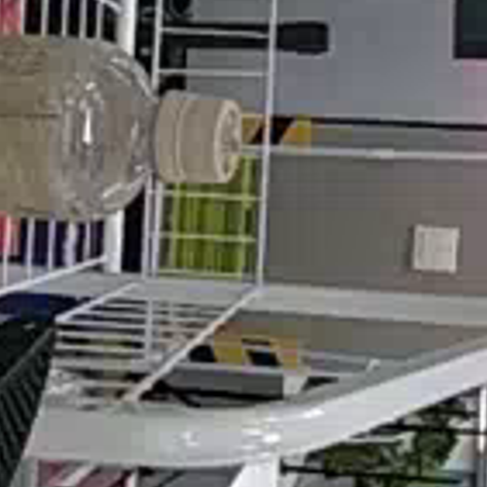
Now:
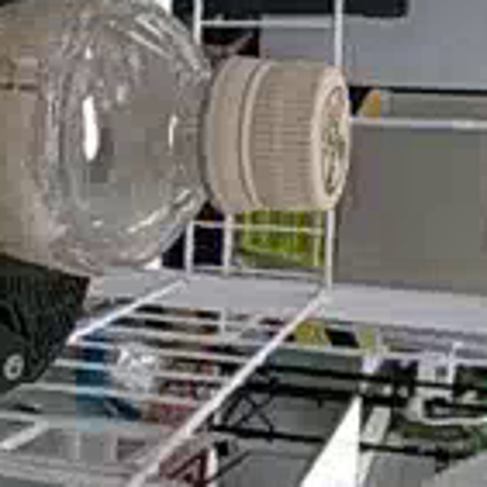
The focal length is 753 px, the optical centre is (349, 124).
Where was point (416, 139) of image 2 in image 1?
[337, 167]
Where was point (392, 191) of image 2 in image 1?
[313, 217]
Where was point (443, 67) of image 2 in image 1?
[363, 99]
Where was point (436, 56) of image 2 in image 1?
[357, 89]
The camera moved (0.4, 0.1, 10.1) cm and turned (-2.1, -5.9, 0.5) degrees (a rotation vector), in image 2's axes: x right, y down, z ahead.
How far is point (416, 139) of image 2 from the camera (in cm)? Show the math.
Match in image 1: (337, 167)
Lens distortion: small
Corrected for the turn = (337, 167) rotated by (2.1, 5.9, -0.5) degrees = (415, 139)
Parallax in x = 415 - 416 = -1 px, too small to triangulate
Depth: about 203.6 cm
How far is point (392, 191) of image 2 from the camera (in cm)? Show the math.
Match in image 1: (313, 217)
Lens distortion: small
Corrected for the turn = (313, 217) rotated by (2.1, 5.9, -0.5) degrees = (391, 189)
Parallax in y = 189 - 191 = -2 px, too small to triangulate
Depth: about 204.4 cm
